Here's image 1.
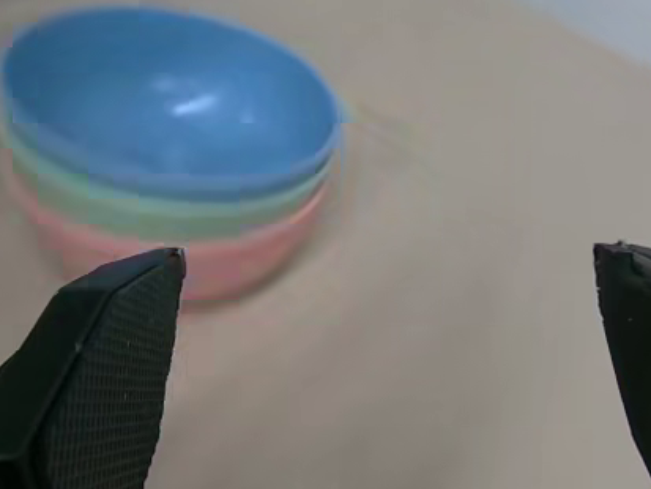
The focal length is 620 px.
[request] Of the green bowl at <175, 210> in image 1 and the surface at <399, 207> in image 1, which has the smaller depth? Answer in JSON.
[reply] {"estimate": "green bowl at <175, 210> in image 1"}
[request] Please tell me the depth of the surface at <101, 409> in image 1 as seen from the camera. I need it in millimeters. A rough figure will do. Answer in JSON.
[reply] {"estimate_mm": 71}
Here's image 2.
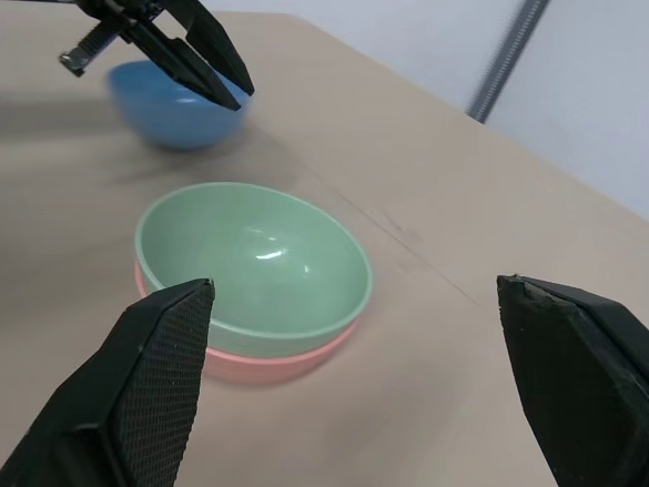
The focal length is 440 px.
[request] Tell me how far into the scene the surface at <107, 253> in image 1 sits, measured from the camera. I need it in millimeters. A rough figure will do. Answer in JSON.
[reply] {"estimate_mm": 221}
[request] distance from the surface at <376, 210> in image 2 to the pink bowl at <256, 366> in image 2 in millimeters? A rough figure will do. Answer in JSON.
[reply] {"estimate_mm": 241}
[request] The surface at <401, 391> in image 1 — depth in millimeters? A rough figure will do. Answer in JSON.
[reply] {"estimate_mm": 260}
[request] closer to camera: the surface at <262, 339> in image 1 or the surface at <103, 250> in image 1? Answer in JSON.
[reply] {"estimate": "surface at <103, 250> in image 1"}
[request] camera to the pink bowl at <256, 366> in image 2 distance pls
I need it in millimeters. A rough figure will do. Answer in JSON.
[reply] {"estimate_mm": 206}
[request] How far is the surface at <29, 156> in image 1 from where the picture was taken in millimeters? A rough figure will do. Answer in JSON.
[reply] {"estimate_mm": 213}
